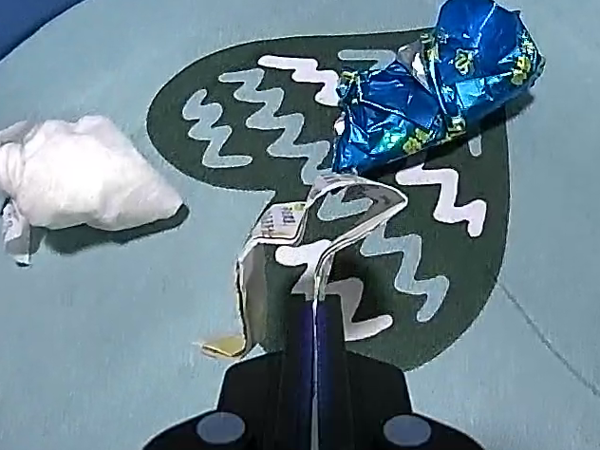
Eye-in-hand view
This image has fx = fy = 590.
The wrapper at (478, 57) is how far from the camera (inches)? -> Close to 7.7 inches.
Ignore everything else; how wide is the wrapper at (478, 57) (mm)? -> I'd put it at 37 millimeters.
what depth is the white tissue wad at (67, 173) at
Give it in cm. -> 17.5 centimeters, roughly.
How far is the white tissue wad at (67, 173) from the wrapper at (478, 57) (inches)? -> About 5.6 inches, straight-line.
